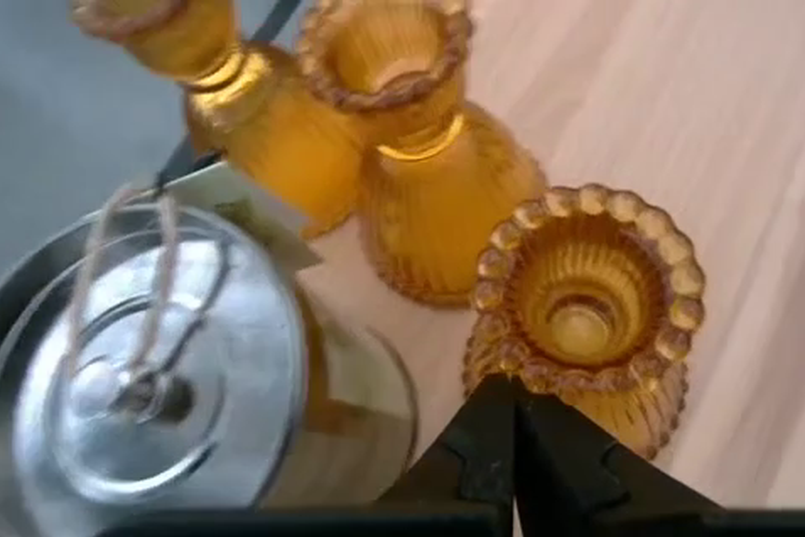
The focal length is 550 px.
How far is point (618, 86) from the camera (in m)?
0.203
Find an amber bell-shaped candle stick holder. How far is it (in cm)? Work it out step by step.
Pixel: (286, 137)
Opposite edges: (187, 130), (274, 47)
Size in the image = sqrt((274 - 187)^2 + (130 - 47)^2) = 120 px
Physical size: about 3.8 cm
Depth = focal length * physical size / size in the image = 550 * 3.8 / 120 = 17.4 cm
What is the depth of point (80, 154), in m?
1.535
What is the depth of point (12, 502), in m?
0.106
